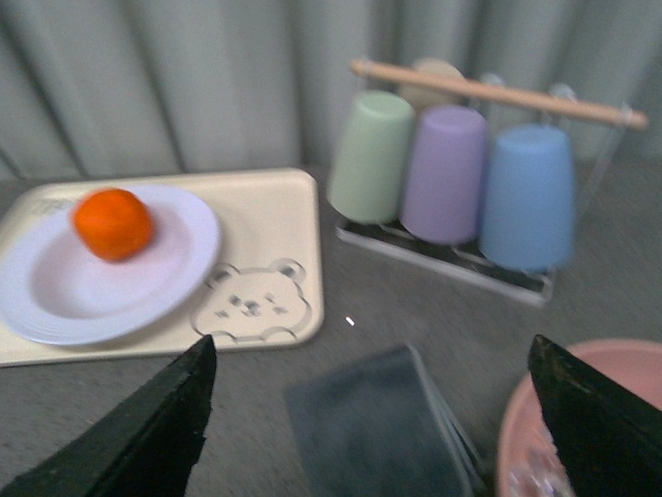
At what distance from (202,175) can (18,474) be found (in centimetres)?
38.3

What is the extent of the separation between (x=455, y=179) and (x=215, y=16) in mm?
319

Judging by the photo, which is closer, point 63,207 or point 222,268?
point 222,268

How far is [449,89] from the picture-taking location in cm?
36.7

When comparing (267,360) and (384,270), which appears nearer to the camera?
(267,360)

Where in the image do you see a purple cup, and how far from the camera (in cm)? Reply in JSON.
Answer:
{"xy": [444, 174], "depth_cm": 35.2}

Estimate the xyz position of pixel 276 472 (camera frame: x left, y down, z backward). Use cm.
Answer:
(4.1, 16.5, -30.7)

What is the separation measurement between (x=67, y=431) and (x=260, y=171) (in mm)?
370

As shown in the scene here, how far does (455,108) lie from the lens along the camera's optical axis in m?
0.362

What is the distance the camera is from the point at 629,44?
0.493 m

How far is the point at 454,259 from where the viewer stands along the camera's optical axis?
444 millimetres

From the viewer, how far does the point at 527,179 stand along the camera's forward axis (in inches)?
12.66

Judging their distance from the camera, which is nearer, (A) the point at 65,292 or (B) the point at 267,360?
(B) the point at 267,360

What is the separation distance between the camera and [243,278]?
17.60 inches

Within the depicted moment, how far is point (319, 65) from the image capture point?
20.08 inches

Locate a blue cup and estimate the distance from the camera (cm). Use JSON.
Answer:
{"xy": [527, 198], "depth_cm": 32.8}

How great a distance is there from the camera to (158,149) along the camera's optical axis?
0.570m

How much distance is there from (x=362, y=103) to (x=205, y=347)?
0.319 metres

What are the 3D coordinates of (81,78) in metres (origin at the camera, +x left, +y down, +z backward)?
(0.297, -0.208, -0.484)
